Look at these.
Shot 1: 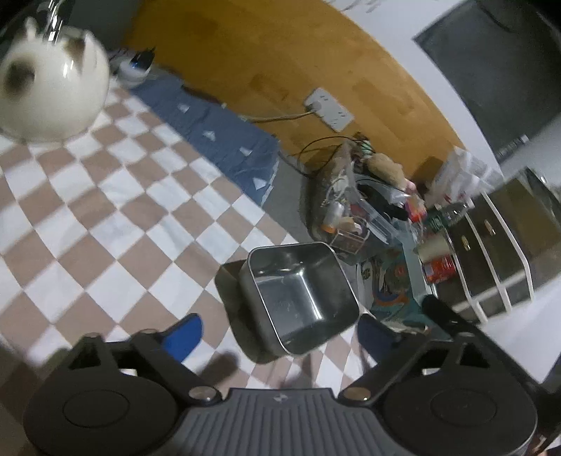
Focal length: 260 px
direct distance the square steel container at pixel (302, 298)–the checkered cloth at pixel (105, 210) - 24 cm
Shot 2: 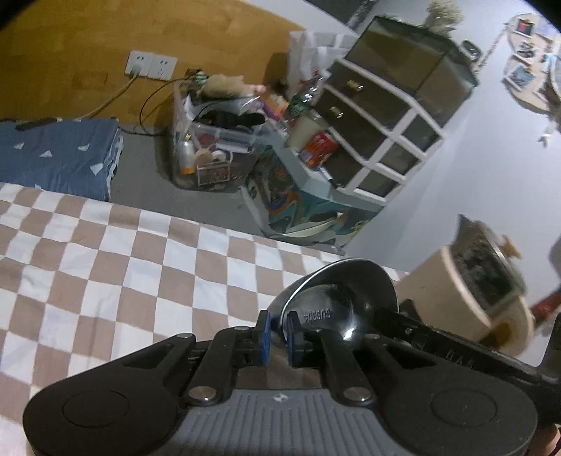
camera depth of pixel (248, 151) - 62 cm
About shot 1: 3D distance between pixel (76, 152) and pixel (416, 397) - 33 cm
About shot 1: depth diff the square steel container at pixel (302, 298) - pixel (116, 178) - 8 cm
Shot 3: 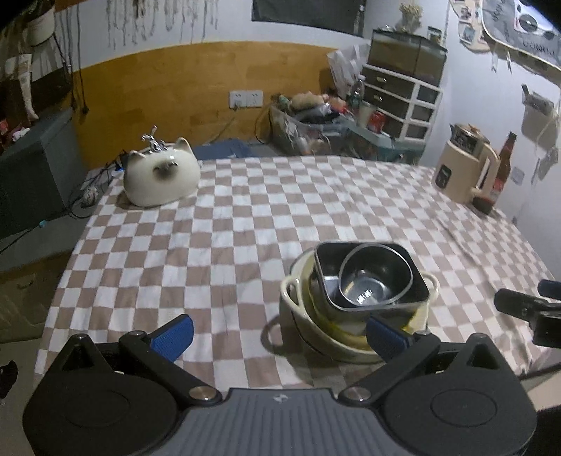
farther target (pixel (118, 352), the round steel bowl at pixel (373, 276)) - the round steel bowl at pixel (373, 276)
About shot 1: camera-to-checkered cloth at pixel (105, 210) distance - 21 cm
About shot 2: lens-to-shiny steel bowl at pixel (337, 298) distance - 22 cm
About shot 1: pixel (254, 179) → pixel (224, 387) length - 50 cm
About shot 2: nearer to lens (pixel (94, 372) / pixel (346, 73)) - pixel (94, 372)
